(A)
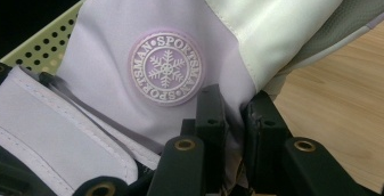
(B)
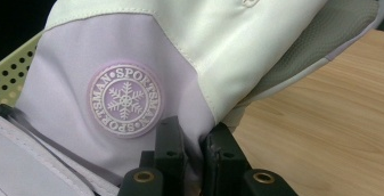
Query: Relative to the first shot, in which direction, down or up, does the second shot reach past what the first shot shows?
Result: up
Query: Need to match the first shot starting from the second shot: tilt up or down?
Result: down
